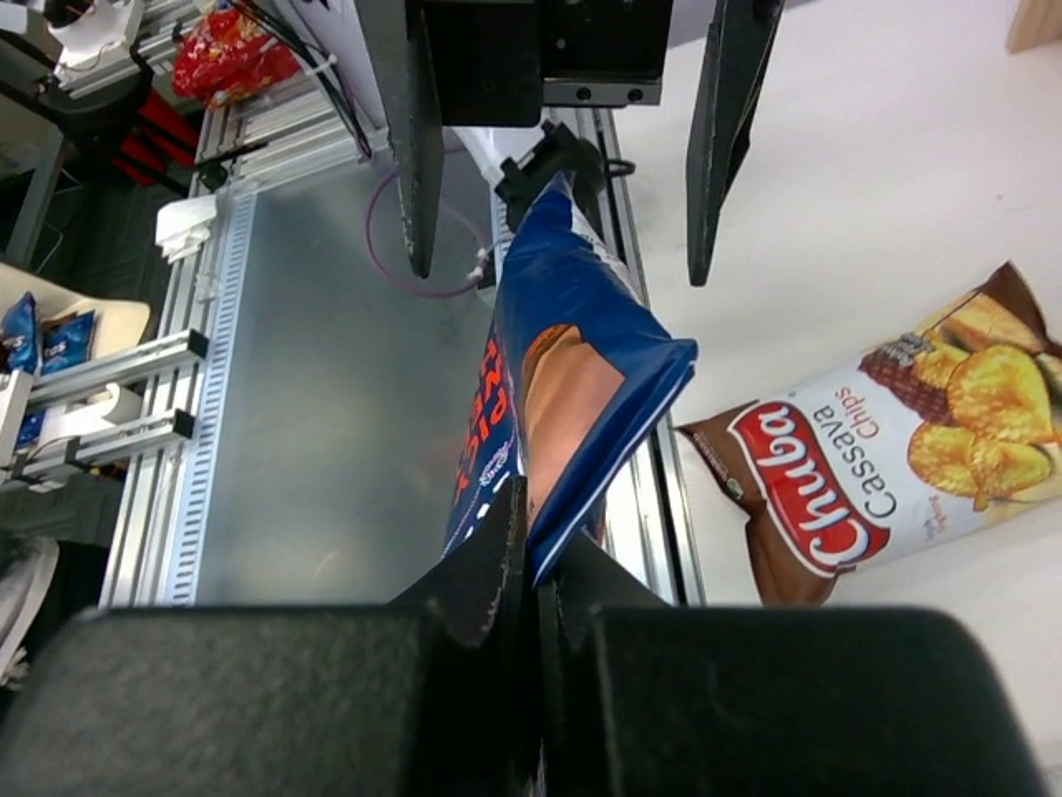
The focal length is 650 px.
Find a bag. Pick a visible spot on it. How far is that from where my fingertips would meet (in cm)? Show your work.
Where the fingertips would meet: pixel (529, 490), depth ≈ 14.9 cm
Bag: pixel (908, 449), depth ≈ 41.8 cm
Ahead = object depth - fingertip depth = 41.8 - 14.9 = 26.9 cm
Right of the fingertips ≈ 24.2 cm
Down from the fingertips ≈ 0.9 cm
Straight-line distance = √(ahead² + right² + down²) = √(26.9² + 24.2² + 0.9²) = 36.2 cm
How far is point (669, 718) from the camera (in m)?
0.031
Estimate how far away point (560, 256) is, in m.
0.158
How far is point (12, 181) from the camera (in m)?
2.736
